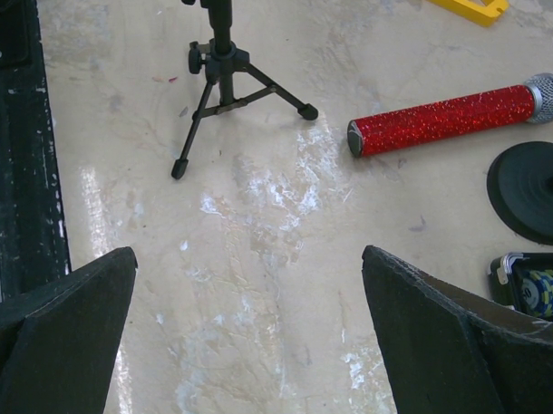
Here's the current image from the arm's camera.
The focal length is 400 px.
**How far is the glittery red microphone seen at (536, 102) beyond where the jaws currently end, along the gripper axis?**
Around 26.1 cm to go.

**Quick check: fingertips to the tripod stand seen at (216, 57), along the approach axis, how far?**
About 24.5 cm.

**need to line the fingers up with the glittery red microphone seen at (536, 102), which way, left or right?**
Looks like right.

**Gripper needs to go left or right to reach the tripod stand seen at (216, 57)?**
Easy: left.

